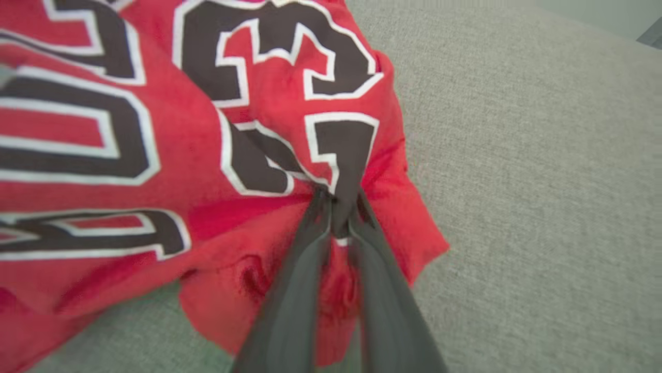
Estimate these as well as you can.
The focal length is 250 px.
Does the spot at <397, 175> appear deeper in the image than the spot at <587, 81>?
no
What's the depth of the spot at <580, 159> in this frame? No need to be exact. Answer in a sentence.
The depth of the spot at <580, 159> is 126mm.
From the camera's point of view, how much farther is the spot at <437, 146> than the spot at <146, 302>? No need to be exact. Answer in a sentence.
Relative to the spot at <146, 302>, the spot at <437, 146> is further back by 33mm.
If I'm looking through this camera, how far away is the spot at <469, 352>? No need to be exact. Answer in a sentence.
The z-distance from the camera to the spot at <469, 352> is 87mm.
